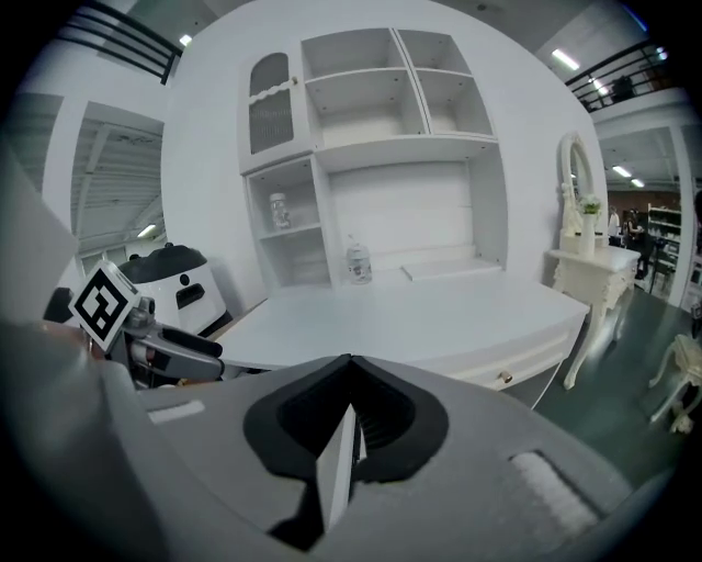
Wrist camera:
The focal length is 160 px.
Find the distance between the surface at [269, 157] and the camera. (in centimetres) Reply in plain English.
The depth of the surface at [269, 157] is 46.5 centimetres.
Estimate the distance from the camera to the surface at [235, 216]. (in centimetres) Reply in plain English.
The estimated depth of the surface at [235, 216] from the camera is 78.1 centimetres.
I want to know how far the surface at [248, 249] is from the surface at [391, 341]. (in centimetres) Reply in plain English.
distance from the surface at [248, 249] to the surface at [391, 341] is roughly 88.5 centimetres
Who is nearer to the camera, the surface at [361, 330] or the surface at [394, 343]? Reply in plain English.
The nearer to the camera, of the surface at [361, 330] and the surface at [394, 343], is the surface at [394, 343].
how far away is the surface at [391, 341] from the camera in this shot
(in centimetres) Reply in plain English.
The depth of the surface at [391, 341] is 29.8 centimetres.
